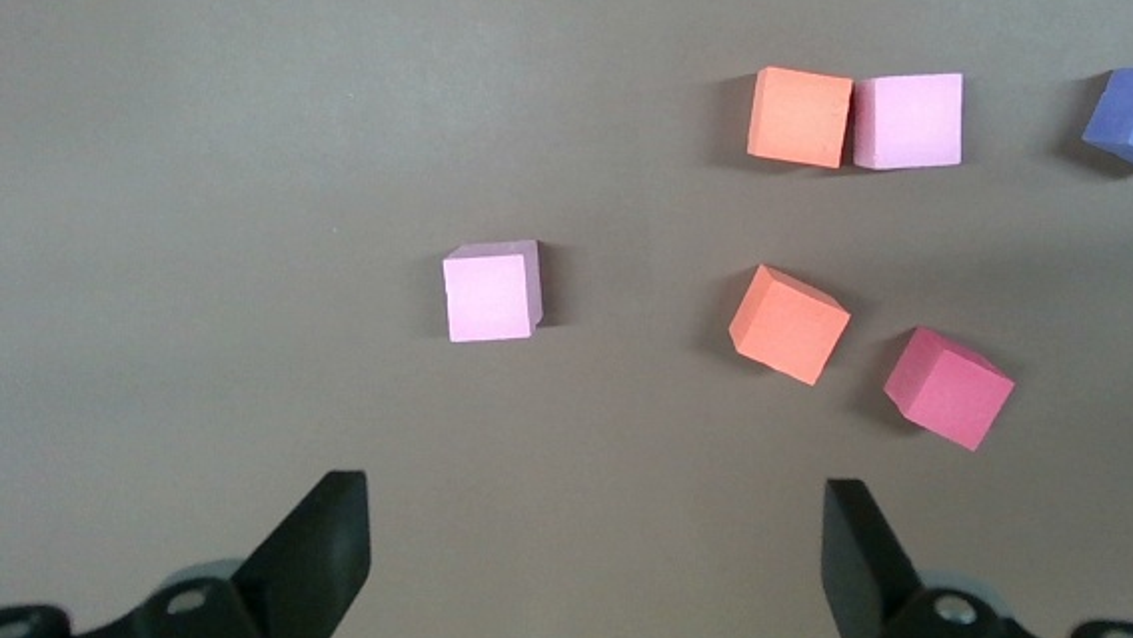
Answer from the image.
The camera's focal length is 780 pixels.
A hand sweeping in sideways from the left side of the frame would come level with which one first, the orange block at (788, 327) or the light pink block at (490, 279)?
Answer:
The light pink block.
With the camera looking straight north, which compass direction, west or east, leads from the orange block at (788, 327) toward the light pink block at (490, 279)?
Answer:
West.
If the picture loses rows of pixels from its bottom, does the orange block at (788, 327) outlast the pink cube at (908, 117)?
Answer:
No.
